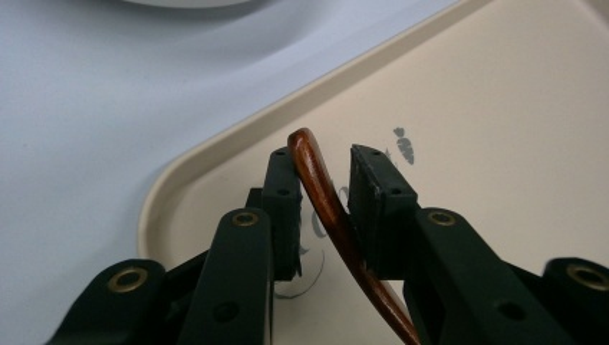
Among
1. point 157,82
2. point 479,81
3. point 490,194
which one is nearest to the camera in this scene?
point 157,82

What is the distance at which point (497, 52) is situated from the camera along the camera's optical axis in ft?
0.660

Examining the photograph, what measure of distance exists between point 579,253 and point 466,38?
139 millimetres

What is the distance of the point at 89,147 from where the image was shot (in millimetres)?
117

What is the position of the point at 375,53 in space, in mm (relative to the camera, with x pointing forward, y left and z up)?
(157, -37, 60)

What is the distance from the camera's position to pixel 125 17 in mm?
138

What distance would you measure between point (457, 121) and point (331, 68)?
7.5 centimetres

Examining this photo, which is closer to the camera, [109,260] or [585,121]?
[109,260]

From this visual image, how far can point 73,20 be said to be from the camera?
0.131 m

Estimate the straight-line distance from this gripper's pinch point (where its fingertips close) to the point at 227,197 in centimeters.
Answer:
4.1

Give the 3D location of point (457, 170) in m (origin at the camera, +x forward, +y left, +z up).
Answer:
(0.158, -0.079, 0.001)

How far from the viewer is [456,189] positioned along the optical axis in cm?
15.4

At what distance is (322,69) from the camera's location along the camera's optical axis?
0.159m

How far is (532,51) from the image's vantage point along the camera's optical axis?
214 millimetres

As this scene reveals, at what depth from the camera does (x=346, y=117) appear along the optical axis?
0.487 feet

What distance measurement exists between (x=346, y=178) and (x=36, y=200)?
0.380 feet

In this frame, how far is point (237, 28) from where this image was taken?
152 millimetres

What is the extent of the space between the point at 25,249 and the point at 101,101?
0.059 m

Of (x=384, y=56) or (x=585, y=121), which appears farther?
(x=585, y=121)

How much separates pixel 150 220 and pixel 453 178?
0.451 ft

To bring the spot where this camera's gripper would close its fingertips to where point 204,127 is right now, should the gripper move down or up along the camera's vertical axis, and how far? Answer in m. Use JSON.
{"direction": "up", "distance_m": 0.026}

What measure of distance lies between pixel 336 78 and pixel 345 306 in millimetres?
99

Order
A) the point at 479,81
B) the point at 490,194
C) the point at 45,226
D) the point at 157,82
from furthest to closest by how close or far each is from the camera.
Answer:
1. the point at 479,81
2. the point at 490,194
3. the point at 157,82
4. the point at 45,226

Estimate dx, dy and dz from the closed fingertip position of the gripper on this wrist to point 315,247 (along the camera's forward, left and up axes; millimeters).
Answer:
(11, 6, -23)

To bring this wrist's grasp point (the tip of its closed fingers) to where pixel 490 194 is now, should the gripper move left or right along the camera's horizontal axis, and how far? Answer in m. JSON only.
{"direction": "right", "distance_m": 0.086}

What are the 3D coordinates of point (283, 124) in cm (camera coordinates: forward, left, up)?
(13.6, 0.8, 2.1)

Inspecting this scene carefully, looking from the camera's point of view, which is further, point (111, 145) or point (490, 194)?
point (490, 194)
